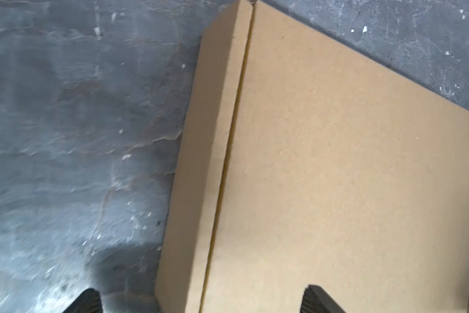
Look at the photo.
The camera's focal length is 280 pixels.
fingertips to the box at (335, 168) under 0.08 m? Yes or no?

No

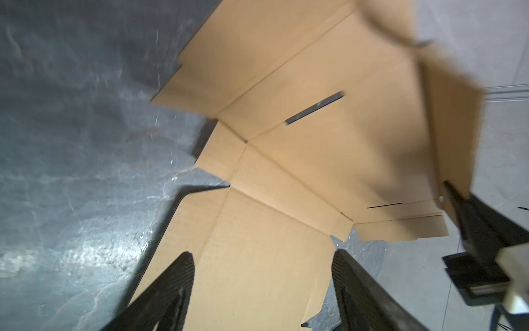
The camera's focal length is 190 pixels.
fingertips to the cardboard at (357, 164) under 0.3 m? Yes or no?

Yes

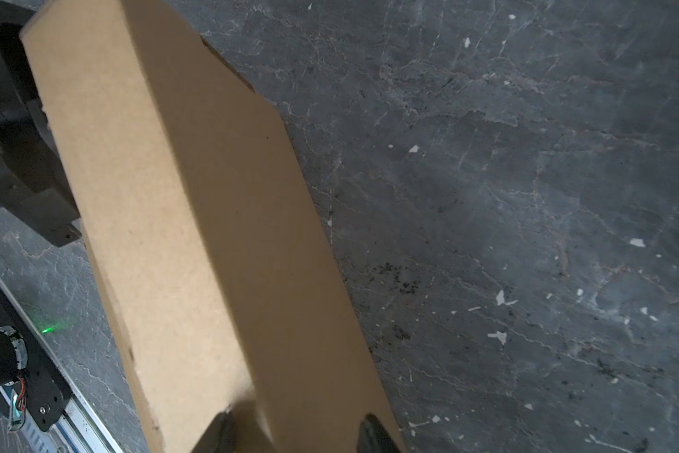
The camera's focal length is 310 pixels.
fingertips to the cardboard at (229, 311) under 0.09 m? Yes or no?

Yes

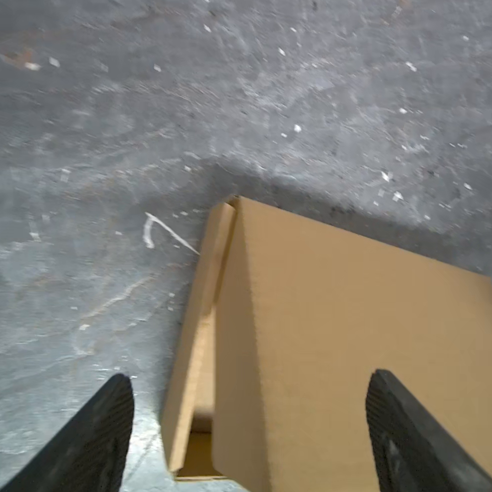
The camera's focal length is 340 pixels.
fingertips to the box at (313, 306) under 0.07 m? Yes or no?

No

